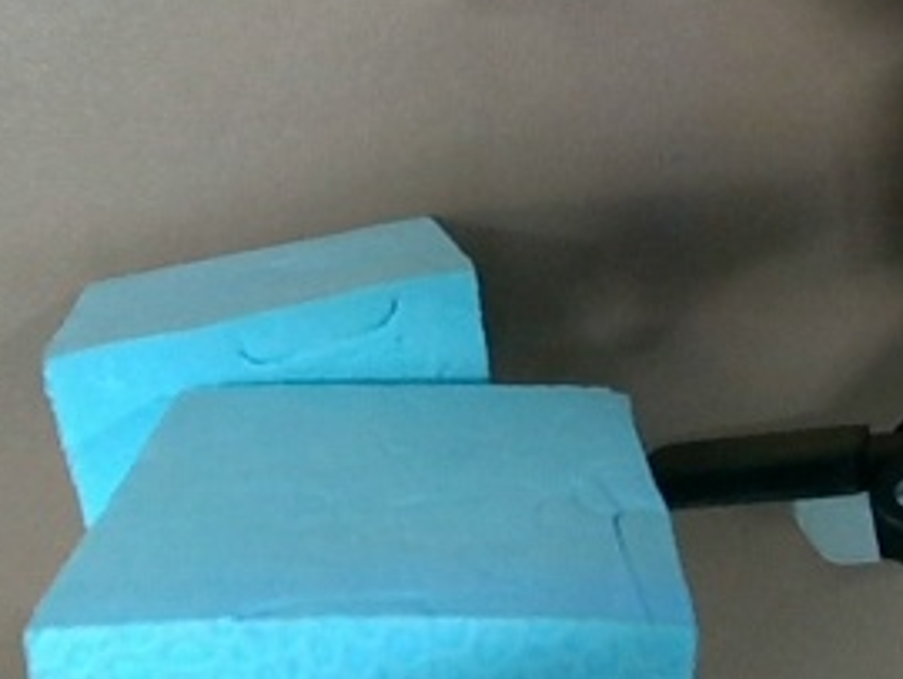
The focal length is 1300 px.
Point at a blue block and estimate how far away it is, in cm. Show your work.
Location: (372, 302)
Opposite edges: (57, 415), (469, 267)
Size in pixels = √((469 − 57)² + (415 − 267)²) = 438 px
Real size ≈ 6.0 cm
Depth = focal length × real size ÷ size in pixels = 1300 × 6.0 ÷ 438 = 17.8 cm
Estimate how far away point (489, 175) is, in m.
0.239
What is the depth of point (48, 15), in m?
0.222
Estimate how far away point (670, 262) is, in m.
0.248
